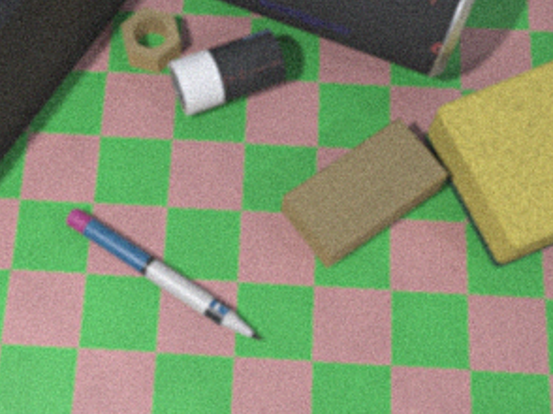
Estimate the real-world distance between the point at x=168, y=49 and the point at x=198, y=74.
About 28mm

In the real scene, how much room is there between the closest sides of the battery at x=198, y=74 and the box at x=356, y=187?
About 49mm

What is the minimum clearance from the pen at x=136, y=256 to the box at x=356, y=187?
About 45mm

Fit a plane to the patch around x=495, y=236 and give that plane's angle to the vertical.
About 0 deg

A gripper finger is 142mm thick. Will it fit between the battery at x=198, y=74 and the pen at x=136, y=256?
No

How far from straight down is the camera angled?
About 22 deg

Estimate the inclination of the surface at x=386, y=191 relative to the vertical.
About 90 deg

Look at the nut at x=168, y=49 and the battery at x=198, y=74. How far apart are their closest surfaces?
About 6mm

